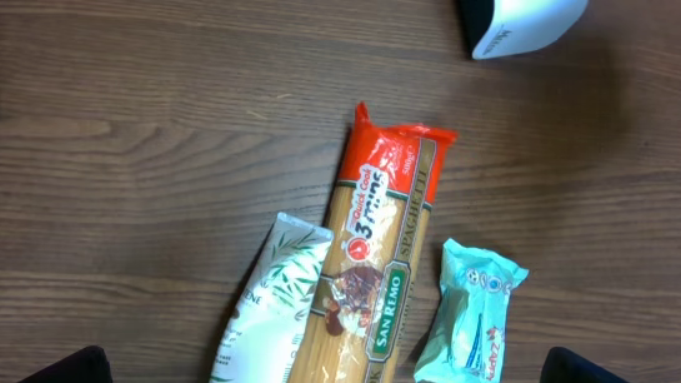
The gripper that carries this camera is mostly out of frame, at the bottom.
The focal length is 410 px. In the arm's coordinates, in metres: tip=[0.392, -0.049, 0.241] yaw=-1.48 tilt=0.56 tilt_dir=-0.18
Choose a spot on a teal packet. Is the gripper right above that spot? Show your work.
Teal packet: at (460, 363)
Going straight down, the gripper lands at: (271, 295)
Error right in the image ≈ 0.144 m
Error up in the image ≈ -0.053 m
Image right, in the arm's axes = (cos(yaw), sin(yaw)) = (cos(-1.48), sin(-1.48)) = (0.091, -0.996)
Image up, in the arm's axes = (-sin(yaw), cos(yaw)) = (0.996, 0.091)
Move = error right * image right + error up * image up = 0.144 * (0.091, -0.996) + (-0.053) * (0.996, 0.091) = (-0.040, -0.148) m
Goal = tip + move = (0.392, -0.049) + (-0.040, -0.148) = (0.352, -0.197) m
Length of the move = sqrt((-0.040)^2 + (-0.148)^2) = 0.153 m
Lined up (within 0.02 m)? 0.153 >= 0.02, so no
